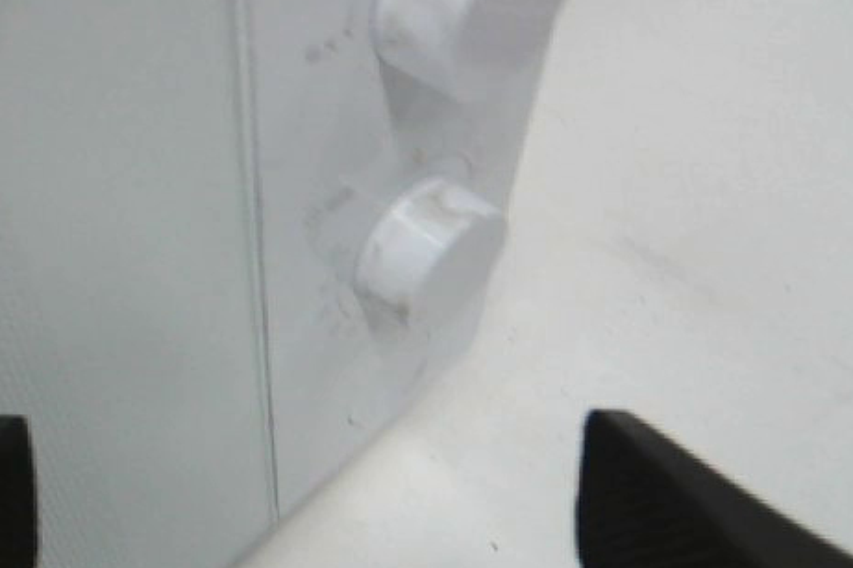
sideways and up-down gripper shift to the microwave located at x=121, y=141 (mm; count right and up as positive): [-33, 30]
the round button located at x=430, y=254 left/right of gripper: right
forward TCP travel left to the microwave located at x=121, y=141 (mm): 62
